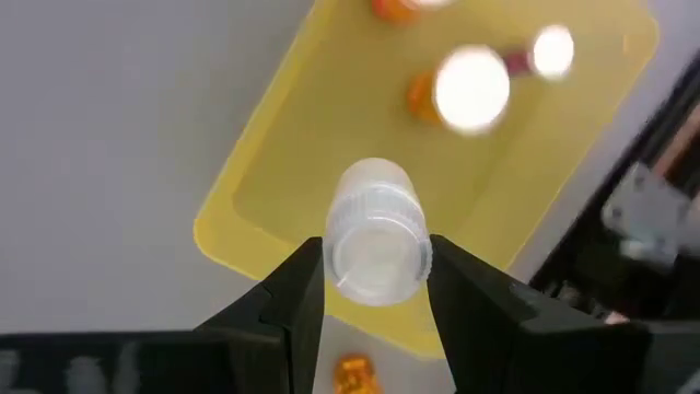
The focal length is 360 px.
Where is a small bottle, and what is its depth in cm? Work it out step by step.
Location: (457, 93)
Edges: (446, 127), (476, 46)
Size in the image = √((476 - 446)² + (127 - 46)²) = 86 px
Actual size ≈ 4.7 cm
Depth = focal length × actual size / size in the image = 360 × 4.7 / 86 = 19.7 cm
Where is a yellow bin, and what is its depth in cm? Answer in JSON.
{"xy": [331, 119], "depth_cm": 26.1}
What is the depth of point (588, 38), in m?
0.228
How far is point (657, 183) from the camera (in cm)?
28.6
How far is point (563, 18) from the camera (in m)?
0.241
